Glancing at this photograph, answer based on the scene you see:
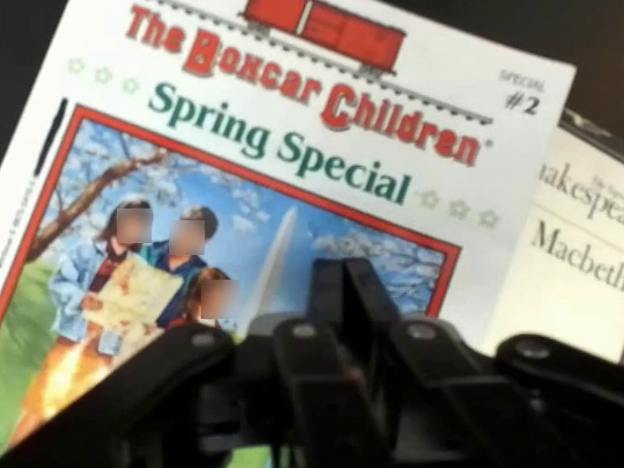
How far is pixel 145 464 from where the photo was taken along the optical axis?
9.9 cm

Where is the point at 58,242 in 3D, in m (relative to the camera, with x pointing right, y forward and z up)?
(-0.062, 0.157, -0.002)

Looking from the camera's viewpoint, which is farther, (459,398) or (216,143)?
(216,143)

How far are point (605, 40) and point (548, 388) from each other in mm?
189

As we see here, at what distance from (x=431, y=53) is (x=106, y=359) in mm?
118

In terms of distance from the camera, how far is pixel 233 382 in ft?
0.379

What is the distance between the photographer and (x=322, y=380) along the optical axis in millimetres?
106

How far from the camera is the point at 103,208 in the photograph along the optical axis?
160 mm

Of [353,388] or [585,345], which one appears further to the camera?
[585,345]

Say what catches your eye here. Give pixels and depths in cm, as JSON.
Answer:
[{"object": "Boxcar book", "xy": [169, 171], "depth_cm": 16.5}]

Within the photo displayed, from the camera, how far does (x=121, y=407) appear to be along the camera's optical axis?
0.100 m

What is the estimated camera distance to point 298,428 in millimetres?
95

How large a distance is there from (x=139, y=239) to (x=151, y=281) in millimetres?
11

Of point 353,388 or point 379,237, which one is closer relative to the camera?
point 353,388

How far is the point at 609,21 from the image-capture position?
0.269 meters

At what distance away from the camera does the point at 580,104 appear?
263mm

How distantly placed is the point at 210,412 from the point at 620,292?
0.163 m

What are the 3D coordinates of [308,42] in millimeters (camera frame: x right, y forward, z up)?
(-1, 184, 52)
